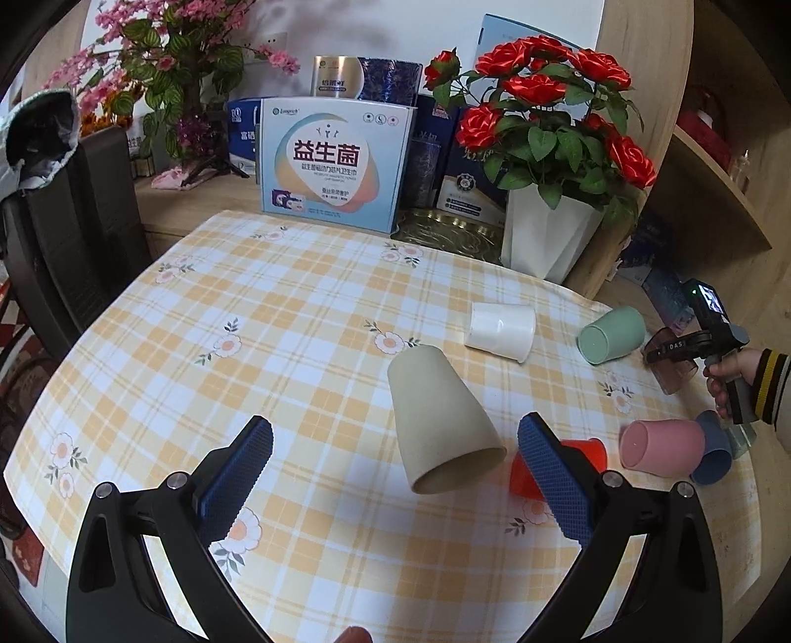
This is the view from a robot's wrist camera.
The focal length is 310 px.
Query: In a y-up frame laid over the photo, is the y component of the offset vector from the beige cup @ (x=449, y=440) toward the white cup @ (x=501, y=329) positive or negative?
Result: Positive
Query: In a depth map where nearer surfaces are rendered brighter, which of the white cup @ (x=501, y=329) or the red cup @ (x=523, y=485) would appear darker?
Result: The white cup
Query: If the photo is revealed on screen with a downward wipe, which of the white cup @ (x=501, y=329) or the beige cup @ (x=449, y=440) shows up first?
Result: The white cup
